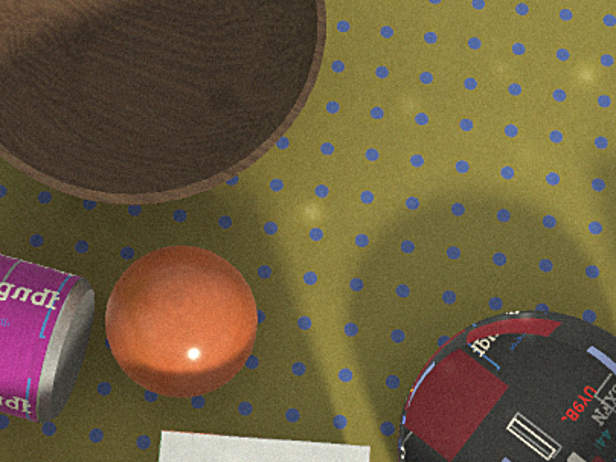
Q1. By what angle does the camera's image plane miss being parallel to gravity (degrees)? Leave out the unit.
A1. 72

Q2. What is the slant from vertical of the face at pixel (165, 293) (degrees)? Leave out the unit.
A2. 78

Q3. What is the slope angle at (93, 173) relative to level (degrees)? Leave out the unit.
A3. 49

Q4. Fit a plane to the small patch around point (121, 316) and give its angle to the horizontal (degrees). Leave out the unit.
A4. 50

